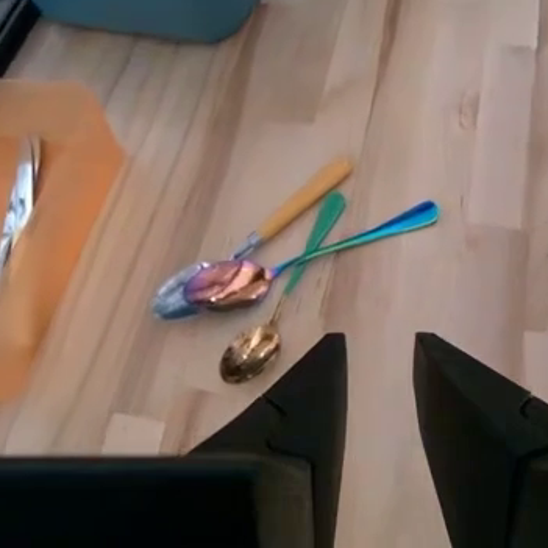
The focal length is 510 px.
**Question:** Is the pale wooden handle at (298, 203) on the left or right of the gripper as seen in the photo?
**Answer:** left

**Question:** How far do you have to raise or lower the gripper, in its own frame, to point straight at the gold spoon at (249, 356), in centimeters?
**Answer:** down 12

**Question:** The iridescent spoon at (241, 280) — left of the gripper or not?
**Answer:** yes

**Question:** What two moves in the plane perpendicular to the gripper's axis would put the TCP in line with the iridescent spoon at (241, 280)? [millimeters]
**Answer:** left 79, down 75

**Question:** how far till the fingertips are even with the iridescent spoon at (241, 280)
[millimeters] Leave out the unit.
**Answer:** 246

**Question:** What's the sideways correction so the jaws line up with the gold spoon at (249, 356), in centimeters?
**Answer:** left 7

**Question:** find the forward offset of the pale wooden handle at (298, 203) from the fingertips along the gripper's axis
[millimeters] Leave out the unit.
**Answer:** 304

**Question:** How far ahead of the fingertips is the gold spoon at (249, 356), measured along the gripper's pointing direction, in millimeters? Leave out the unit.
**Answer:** 207

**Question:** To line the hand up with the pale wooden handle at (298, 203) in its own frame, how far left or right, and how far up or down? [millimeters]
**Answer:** left 40, down 31

